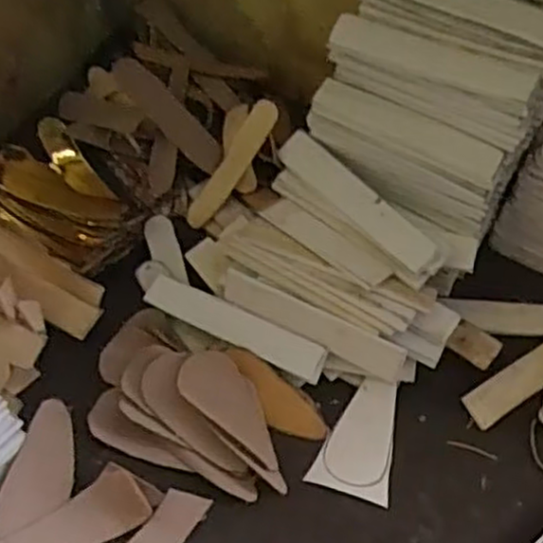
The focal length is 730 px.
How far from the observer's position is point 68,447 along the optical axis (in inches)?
13.87

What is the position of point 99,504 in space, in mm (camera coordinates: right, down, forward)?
(-83, 112, 350)

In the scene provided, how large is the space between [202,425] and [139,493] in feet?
0.148

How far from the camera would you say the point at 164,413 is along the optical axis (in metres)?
0.373

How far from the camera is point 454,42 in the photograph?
367 mm

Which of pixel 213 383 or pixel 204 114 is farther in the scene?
pixel 204 114

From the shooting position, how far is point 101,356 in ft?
1.323

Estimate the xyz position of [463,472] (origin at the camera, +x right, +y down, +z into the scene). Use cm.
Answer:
(10.1, 10.5, 37.2)

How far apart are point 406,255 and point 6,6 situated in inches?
11.80

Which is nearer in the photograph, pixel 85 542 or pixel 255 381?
pixel 85 542

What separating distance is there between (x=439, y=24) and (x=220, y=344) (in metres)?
0.202

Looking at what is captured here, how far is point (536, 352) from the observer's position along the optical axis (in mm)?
405

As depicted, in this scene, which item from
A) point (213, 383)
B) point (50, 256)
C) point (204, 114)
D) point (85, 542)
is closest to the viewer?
point (85, 542)

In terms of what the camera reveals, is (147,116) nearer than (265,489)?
No

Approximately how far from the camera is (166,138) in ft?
1.492

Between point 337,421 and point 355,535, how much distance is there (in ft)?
0.196

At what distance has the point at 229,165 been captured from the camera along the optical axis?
0.447 m

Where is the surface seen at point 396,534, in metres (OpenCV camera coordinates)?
(0.062, 0.131, 0.354)

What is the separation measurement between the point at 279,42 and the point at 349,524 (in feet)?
1.012

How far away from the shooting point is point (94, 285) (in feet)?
1.355

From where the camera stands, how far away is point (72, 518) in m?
0.349

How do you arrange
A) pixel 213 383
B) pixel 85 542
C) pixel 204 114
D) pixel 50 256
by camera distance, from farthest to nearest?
pixel 204 114, pixel 50 256, pixel 213 383, pixel 85 542

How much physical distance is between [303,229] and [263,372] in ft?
0.267
